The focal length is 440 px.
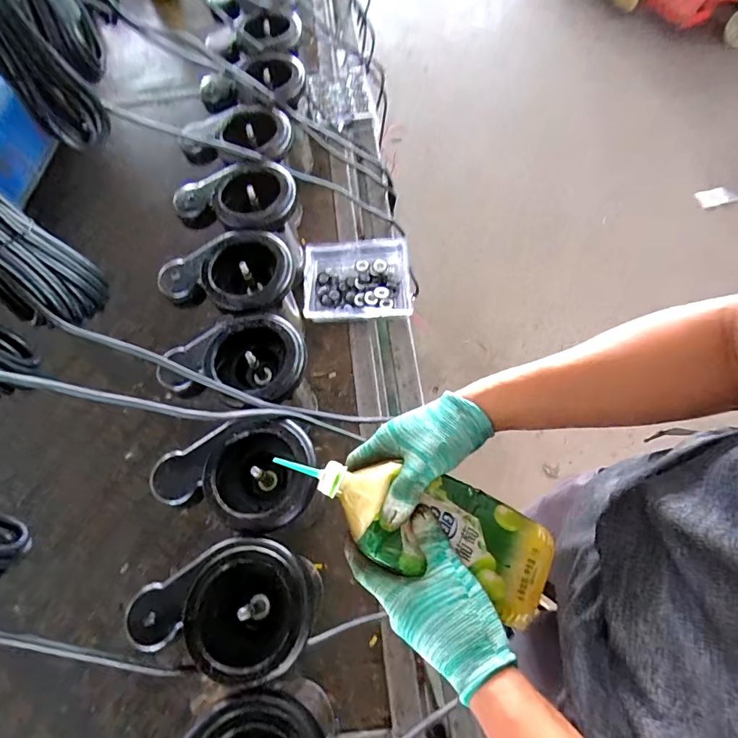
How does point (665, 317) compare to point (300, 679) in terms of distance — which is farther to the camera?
point (300, 679)

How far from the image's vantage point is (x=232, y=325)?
522mm

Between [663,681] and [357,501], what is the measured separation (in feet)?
0.827

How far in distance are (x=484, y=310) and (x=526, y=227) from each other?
35.4cm

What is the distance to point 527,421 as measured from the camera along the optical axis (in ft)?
1.360

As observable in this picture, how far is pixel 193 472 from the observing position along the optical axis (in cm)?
47.1

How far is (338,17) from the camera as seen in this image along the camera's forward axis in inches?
42.90

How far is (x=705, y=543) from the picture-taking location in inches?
10.69

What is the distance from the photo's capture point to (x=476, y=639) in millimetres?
326

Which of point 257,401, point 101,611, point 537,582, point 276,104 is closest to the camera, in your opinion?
point 537,582

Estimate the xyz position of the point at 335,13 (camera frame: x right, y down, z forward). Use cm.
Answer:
(-8.3, -87.8, 108.1)

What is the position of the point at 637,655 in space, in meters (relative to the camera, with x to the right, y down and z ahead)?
(0.198, 0.211, 0.322)

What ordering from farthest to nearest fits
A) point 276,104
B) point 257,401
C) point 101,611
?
point 276,104 → point 101,611 → point 257,401

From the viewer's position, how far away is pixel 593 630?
1.343 ft

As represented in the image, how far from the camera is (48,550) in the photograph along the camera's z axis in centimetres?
60.5

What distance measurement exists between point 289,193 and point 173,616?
0.520 meters

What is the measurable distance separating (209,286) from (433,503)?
367 mm

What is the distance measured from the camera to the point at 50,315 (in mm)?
357

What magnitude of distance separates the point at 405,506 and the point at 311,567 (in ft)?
0.844

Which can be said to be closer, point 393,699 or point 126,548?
point 393,699

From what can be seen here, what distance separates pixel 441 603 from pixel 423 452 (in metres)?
0.119

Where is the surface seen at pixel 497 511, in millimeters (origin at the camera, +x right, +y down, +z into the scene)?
(117, 129, 398)

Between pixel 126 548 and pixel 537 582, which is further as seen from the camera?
pixel 126 548
